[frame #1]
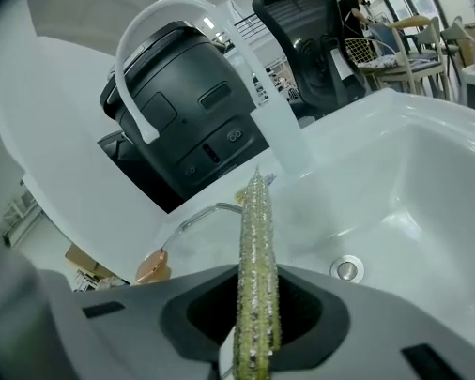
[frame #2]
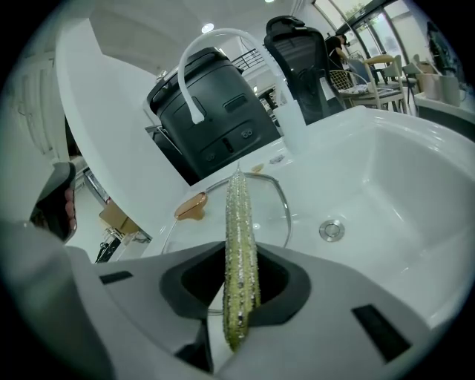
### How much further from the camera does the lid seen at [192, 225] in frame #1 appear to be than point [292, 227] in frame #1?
9.1 cm

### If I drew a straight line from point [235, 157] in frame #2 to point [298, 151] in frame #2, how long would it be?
40.3 cm

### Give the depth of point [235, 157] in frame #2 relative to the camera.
60.0 cm

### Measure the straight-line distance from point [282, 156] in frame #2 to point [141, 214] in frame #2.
54.7 cm

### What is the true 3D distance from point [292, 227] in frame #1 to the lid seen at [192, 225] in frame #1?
22.8 cm

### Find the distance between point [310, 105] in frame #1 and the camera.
62.3 cm

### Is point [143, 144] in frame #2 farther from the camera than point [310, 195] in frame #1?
yes

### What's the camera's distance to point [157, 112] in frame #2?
49.6 cm

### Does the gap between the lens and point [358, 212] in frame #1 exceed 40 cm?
no

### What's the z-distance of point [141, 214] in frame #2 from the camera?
36.1 cm

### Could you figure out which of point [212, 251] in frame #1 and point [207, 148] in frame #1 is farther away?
point [207, 148] in frame #1

